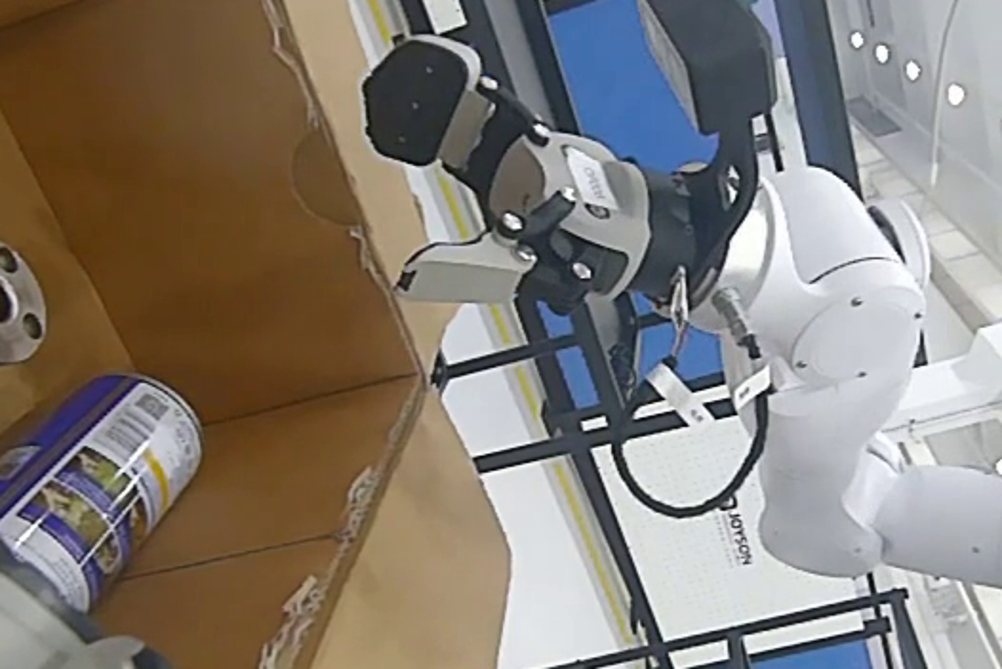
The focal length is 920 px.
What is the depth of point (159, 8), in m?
0.41
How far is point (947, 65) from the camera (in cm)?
660.3
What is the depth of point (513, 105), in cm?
39.6
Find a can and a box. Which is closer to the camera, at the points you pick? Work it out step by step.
Can: pixel (86, 479), depth ≈ 35.3 cm
Box: pixel (195, 164), depth ≈ 44.1 cm
Comparison: 35.3 < 44.1
Closer to the camera: can
